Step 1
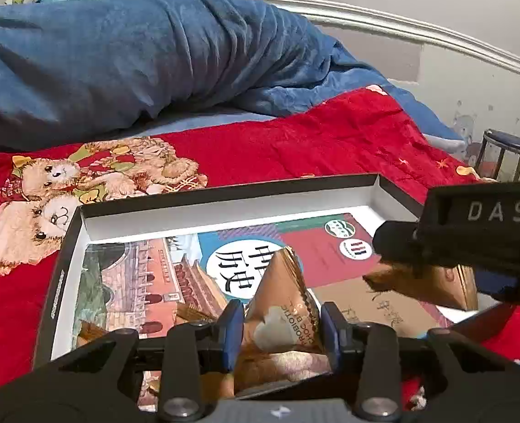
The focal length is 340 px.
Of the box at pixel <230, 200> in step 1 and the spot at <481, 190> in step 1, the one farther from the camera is the box at pixel <230, 200> in step 1.
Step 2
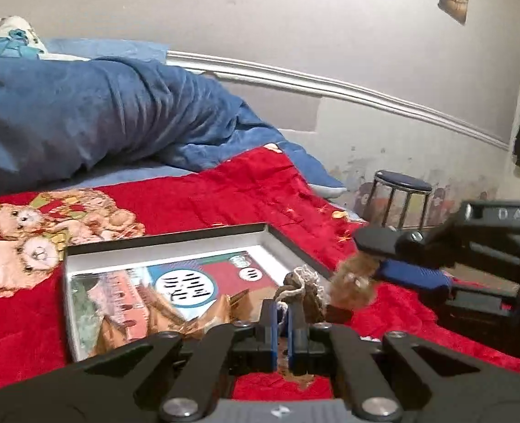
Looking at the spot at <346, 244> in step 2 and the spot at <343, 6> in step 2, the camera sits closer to the spot at <346, 244> in step 2.
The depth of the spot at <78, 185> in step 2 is 0.721m.
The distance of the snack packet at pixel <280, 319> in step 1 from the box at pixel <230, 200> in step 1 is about 0.205m.
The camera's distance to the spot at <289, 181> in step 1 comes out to 0.346m.
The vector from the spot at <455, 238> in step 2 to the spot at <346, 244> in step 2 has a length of 0.456m.
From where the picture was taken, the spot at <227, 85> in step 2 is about 1.358m away.
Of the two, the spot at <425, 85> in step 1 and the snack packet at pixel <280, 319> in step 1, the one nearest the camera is the snack packet at pixel <280, 319> in step 1.
